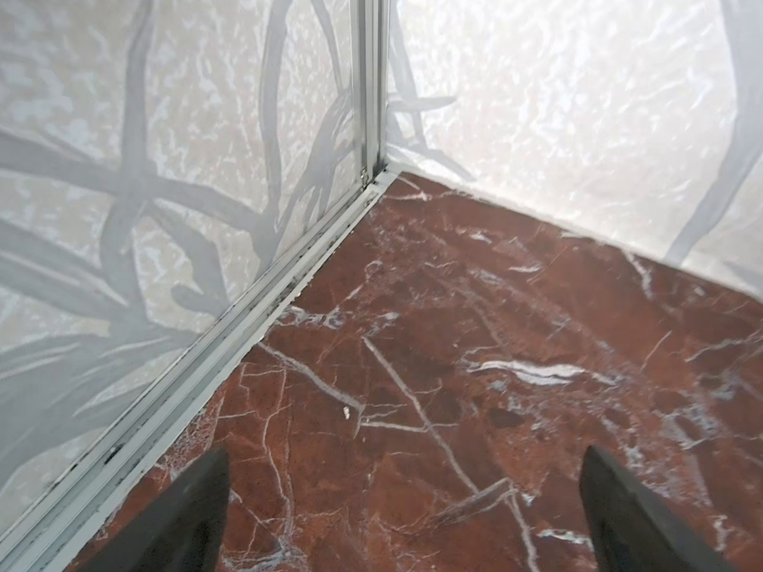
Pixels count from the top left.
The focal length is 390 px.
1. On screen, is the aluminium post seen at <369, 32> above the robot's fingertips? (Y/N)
Y.
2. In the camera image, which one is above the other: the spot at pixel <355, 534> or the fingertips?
The fingertips.
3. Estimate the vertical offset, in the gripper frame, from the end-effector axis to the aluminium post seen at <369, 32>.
Up 0.092 m.
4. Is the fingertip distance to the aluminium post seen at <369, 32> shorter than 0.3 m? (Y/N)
N.
